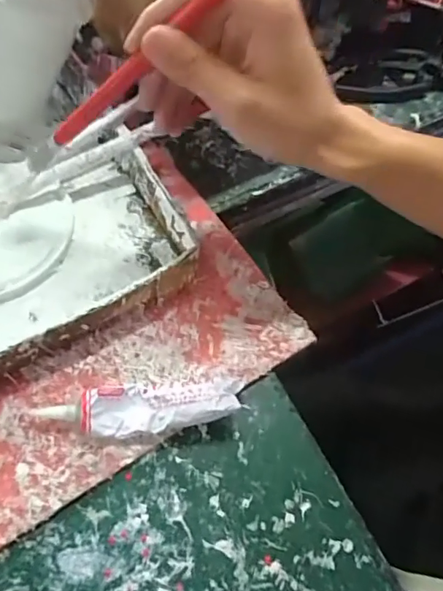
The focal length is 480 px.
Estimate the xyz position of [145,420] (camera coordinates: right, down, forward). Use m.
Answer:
(-0.048, 0.077, 0.292)

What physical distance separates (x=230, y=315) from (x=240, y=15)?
18.6 cm

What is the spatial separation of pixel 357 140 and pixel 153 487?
0.773 feet

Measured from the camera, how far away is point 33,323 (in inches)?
13.07

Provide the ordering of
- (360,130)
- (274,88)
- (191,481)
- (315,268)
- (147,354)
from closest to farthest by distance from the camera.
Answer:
(274,88), (360,130), (191,481), (147,354), (315,268)

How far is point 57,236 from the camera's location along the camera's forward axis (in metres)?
0.35

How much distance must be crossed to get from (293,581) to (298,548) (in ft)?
0.06

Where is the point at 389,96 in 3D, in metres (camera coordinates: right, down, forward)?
(0.150, -0.181, 0.448)

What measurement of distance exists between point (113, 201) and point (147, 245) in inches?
2.00

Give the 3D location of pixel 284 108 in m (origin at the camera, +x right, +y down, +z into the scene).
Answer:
(0.030, -0.094, 0.244)

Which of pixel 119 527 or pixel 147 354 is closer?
pixel 119 527

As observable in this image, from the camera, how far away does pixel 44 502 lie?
0.28 m

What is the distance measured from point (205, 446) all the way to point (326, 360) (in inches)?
33.02

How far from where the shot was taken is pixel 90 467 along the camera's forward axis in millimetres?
291

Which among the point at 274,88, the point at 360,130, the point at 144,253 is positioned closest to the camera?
the point at 274,88

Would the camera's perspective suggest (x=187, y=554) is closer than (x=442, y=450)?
Yes

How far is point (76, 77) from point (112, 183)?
10.9 centimetres

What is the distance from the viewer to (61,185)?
1.243 feet

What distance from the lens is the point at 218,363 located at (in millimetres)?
326

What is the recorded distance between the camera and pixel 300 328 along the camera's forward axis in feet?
1.14

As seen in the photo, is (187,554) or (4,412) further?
(4,412)

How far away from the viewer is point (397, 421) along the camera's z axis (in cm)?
53.7

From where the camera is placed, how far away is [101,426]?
0.29 m
